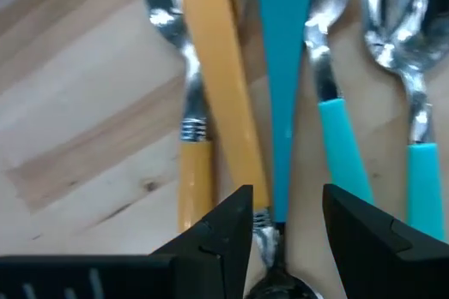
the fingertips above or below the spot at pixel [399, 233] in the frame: above
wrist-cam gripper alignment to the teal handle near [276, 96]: 0.6 centimeters to the left and 3.8 centimeters up
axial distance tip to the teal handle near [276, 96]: 1.4 centimeters
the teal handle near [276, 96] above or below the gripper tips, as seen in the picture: above
